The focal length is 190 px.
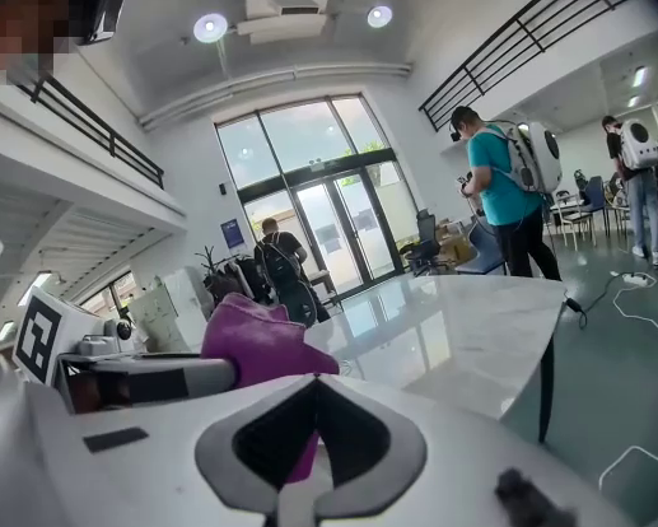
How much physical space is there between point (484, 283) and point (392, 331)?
371 millimetres

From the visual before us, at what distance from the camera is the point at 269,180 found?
3.59 metres

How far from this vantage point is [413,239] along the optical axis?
425.7 centimetres

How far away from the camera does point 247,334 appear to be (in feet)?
0.46

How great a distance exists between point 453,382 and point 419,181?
15.245ft

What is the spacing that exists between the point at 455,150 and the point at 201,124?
588.5cm

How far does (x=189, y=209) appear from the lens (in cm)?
297.3

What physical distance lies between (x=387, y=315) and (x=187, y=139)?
468.8 cm

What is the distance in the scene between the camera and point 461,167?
4277 mm

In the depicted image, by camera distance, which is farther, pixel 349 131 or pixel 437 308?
pixel 349 131

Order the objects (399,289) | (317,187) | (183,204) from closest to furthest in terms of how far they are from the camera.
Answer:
(399,289)
(183,204)
(317,187)

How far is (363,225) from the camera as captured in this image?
13.245 feet

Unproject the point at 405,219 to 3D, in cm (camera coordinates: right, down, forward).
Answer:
(174.1, -101.5, 425.6)

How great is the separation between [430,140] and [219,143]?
479.8 cm

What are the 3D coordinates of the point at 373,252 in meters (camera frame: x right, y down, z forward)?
(0.943, -0.234, 4.050)

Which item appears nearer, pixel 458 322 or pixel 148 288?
pixel 458 322

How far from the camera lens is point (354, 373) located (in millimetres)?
396

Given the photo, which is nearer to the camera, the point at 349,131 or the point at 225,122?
the point at 225,122

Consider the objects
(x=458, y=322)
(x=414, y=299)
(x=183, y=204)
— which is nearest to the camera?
(x=458, y=322)

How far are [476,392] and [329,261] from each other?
3634mm

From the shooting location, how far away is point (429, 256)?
10.848ft

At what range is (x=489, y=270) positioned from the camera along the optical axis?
1556 mm

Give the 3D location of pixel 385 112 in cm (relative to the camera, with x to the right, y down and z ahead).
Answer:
(136.5, -362.9, 397.7)
